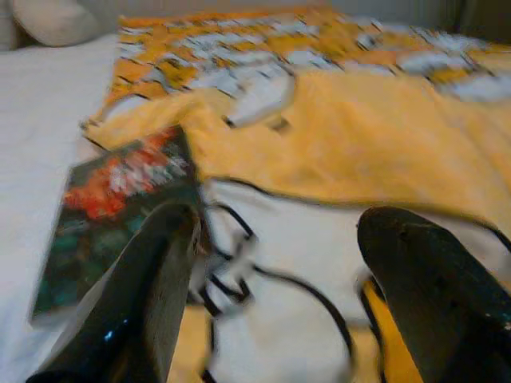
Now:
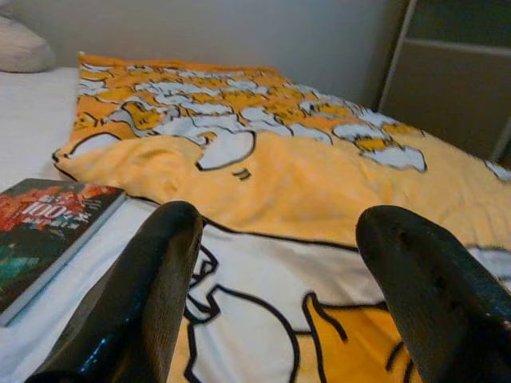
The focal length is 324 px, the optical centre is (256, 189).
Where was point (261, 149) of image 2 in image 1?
[302, 94]
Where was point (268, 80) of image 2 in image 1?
[319, 18]
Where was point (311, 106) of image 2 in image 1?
[371, 40]
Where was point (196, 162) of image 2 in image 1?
[227, 118]
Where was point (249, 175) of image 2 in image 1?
[288, 126]
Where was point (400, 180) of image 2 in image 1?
[492, 117]
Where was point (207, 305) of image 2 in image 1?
[240, 291]
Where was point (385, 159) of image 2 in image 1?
[470, 91]
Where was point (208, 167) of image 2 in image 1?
[241, 123]
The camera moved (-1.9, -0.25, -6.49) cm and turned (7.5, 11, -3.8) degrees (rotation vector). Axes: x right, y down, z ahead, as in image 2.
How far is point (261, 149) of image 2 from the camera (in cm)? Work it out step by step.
In image 1: (302, 94)
Lens distortion: small
With the camera's turn undone = (302, 94) rotated by (-7.5, -11, 3.8) degrees = (244, 140)
Disparity in x = 244 − 261 = -17 px
Pixels from centre = 244 − 256 = -12 px
Depth = (focal length × move right − pixels from centre × move ahead) / disparity = (324 × (-1.9) − (-12) × (-6.49)) / (-17) = (-615.6 − 77.88) / (-17) = -693.48 / (-17) = 40.8 cm
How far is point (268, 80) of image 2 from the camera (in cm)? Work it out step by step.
In image 1: (319, 18)
Lens distortion: small
With the camera's turn undone = (319, 18) rotated by (-7.5, -11, 3.8) degrees = (263, 74)
Disparity in y = 74 − 80 = -6 px, too small to triangulate
Estimated depth ≈ 110.5 cm
